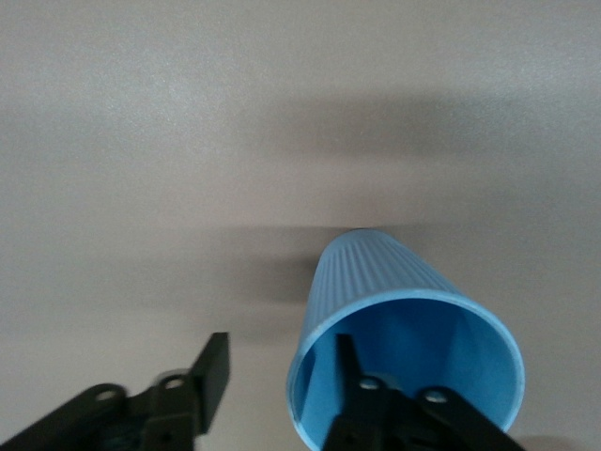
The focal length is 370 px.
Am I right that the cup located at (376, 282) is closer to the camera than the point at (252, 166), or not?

Yep.

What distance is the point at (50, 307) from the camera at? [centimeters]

23.2 cm.

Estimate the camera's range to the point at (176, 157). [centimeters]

20.3 cm.

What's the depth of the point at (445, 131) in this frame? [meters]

0.199 m.

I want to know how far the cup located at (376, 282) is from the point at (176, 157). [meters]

0.138 m.

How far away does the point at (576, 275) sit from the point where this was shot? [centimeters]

22.5 cm.

